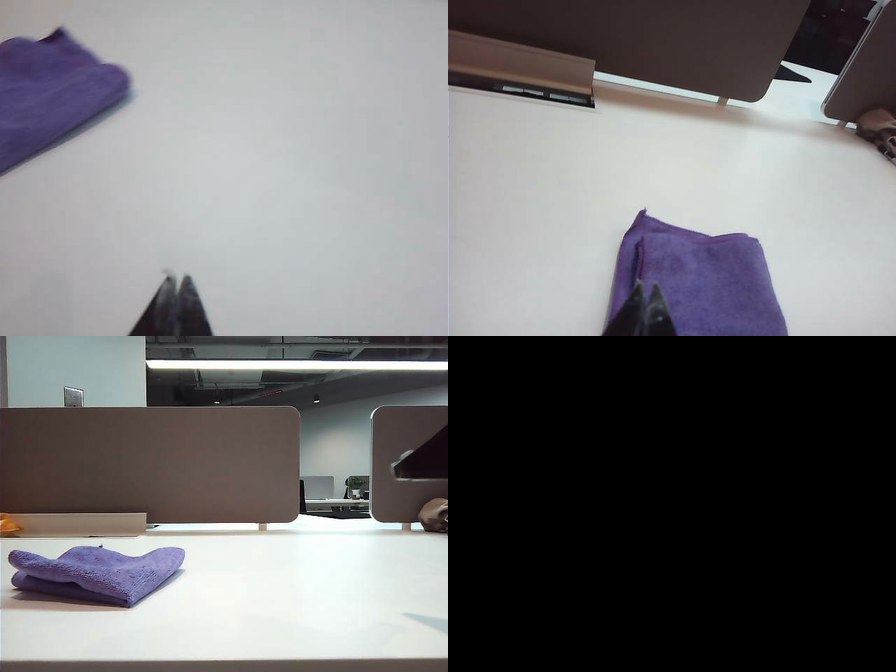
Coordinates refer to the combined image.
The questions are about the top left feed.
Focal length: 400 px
fingertips to the cloth located at (16, 103) along approach axis:
9.5 inches
the cloth located at (16, 103) offset from gripper (L/R):
6.8 inches to the left
